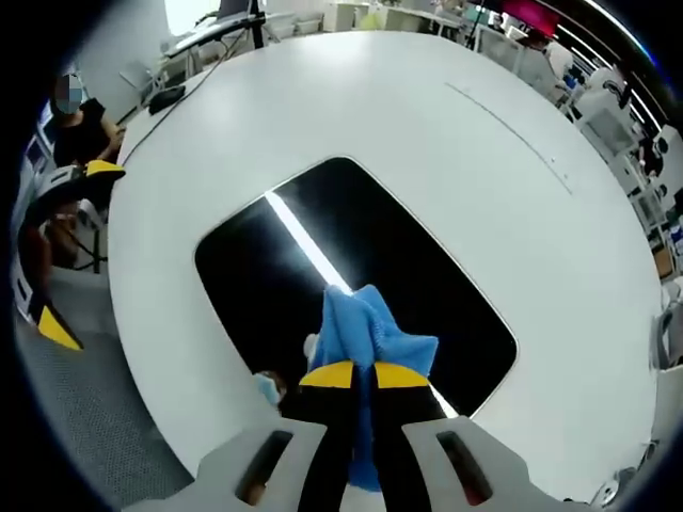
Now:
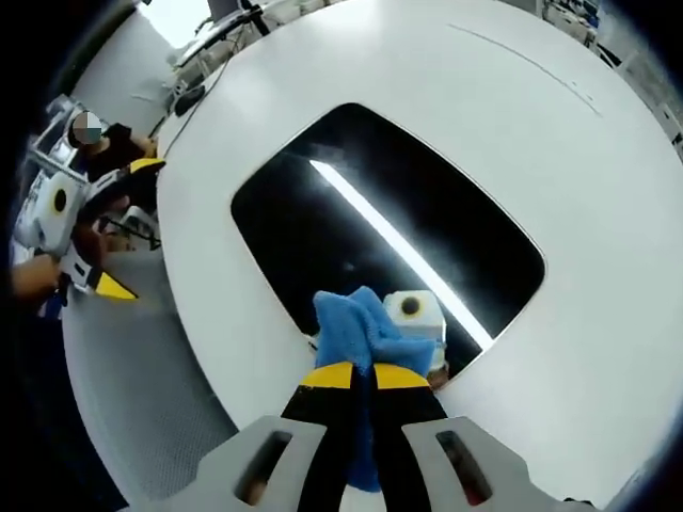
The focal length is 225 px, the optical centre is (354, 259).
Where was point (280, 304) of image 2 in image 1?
[256, 383]
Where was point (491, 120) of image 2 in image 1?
[479, 198]
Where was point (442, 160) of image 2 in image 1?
[433, 243]
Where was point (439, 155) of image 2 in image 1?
[431, 237]
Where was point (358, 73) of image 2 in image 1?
[351, 120]
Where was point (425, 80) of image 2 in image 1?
[419, 144]
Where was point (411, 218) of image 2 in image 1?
[401, 305]
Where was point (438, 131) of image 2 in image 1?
[430, 208]
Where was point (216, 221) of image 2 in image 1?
[174, 266]
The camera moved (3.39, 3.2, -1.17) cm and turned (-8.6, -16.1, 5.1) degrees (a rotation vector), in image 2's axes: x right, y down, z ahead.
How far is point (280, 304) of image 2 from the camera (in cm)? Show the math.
Match in image 1: (256, 383)
Lens distortion: too large to triangulate
Estimated depth: about 15.5 cm
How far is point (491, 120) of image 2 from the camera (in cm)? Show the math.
Match in image 1: (479, 198)
Lens distortion: too large to triangulate
Estimated depth: about 14.8 cm
